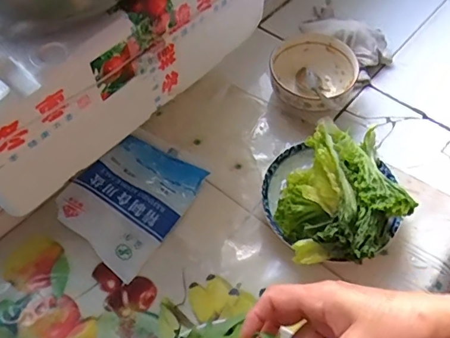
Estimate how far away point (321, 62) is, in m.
0.580
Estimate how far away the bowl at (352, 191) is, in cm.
50.8
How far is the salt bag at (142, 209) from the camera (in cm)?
52.6
